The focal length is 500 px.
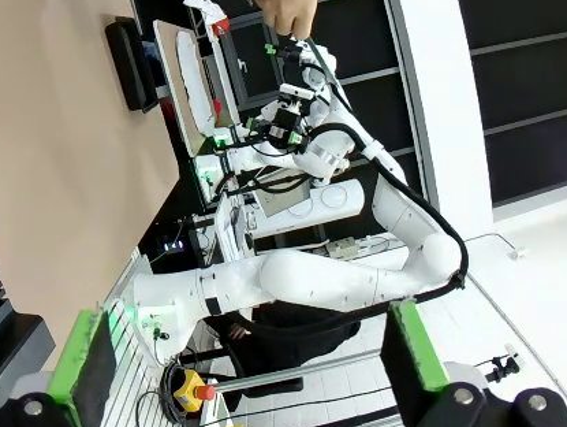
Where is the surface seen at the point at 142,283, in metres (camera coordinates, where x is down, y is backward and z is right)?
(0.160, -1.068, -0.311)

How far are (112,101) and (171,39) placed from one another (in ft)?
4.87

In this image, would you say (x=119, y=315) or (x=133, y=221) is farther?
(x=119, y=315)

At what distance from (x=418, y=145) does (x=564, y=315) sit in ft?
7.84

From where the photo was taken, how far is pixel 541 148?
5.26 metres

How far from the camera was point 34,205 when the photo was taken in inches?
18.25

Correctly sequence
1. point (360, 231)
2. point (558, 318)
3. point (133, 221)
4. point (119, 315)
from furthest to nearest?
point (360, 231) > point (558, 318) > point (119, 315) > point (133, 221)

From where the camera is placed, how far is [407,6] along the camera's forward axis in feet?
14.56

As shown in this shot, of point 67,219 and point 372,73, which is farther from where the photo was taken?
point 372,73

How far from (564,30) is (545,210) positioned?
6.823 feet

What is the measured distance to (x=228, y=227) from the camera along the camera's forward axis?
238.4cm

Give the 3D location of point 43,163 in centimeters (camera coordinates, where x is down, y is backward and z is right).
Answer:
(-5.2, -50.1, -26.5)

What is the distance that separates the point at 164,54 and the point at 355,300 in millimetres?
1420

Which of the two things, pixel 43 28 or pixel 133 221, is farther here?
pixel 133 221

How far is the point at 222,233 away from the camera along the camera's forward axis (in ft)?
7.46

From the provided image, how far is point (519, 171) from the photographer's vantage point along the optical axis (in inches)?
211.28

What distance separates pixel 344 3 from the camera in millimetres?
4703

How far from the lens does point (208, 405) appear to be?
1.27 m

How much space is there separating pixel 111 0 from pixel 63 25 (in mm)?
310

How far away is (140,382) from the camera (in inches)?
37.66

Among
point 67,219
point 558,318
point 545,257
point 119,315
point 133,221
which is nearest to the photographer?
point 67,219

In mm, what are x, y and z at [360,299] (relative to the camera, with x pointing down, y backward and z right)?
(179, -1018, 160)

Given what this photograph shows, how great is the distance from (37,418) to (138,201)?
75.7 centimetres
